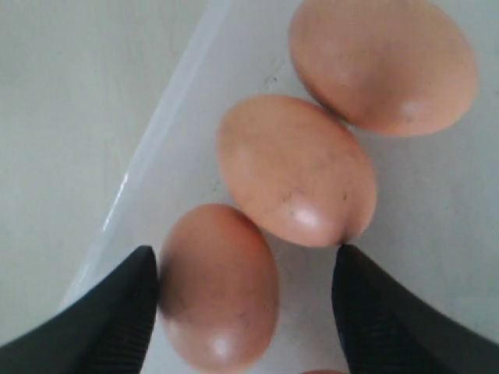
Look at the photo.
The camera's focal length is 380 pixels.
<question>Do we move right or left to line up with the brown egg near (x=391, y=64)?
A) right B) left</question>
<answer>A) right</answer>
